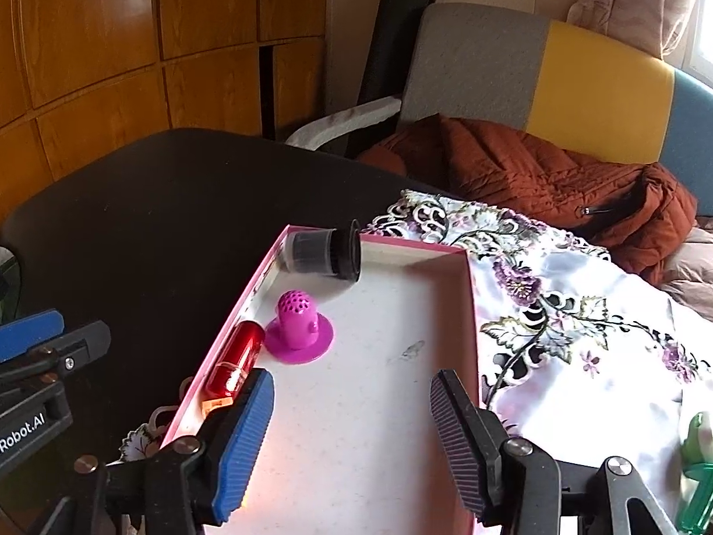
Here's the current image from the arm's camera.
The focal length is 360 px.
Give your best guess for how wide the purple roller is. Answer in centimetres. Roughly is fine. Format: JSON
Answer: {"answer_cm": 5}
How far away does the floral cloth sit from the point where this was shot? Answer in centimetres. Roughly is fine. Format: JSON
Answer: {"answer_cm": 27}
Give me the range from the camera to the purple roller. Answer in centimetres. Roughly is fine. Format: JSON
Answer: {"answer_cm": 27}
